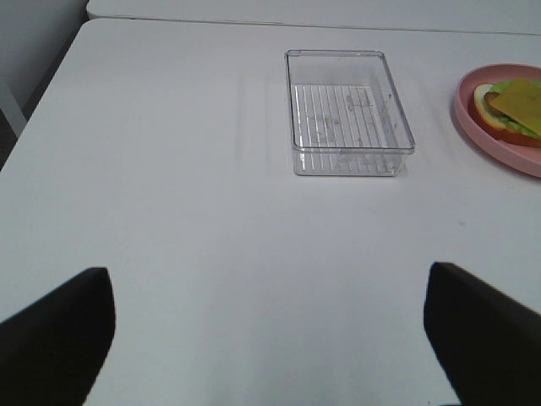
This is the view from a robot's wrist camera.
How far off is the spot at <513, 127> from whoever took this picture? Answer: 20.2 inches
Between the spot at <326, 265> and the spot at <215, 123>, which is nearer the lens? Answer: The spot at <326, 265>
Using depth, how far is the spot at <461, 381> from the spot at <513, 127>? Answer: 19.5 inches
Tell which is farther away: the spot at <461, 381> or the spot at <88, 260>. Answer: The spot at <88, 260>
